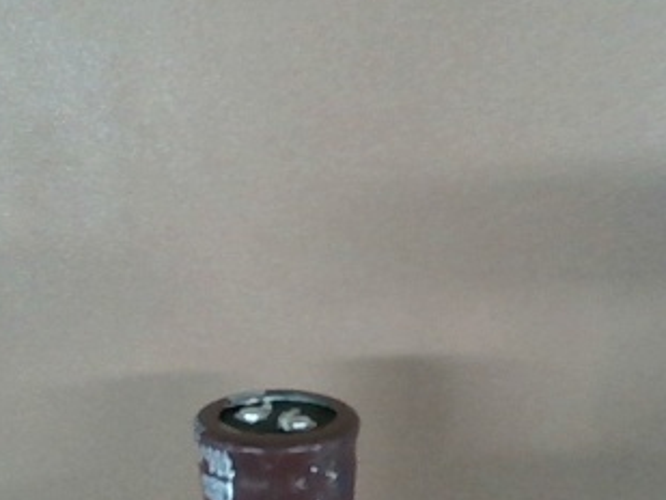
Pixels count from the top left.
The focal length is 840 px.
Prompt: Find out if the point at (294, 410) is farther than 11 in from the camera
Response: no

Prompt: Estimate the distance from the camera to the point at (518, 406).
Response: Its depth is about 8.5 in.

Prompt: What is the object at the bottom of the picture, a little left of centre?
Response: a brown cylindrical capacitor

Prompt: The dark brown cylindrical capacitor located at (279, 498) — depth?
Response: Estimated at 5.4 in.

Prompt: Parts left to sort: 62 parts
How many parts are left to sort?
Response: 62 parts

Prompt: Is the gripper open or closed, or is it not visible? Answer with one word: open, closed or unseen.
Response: unseen

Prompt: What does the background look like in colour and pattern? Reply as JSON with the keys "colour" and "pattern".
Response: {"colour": "greyish tan", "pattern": "plain"}

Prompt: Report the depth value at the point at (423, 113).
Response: It's 8.2 in away.

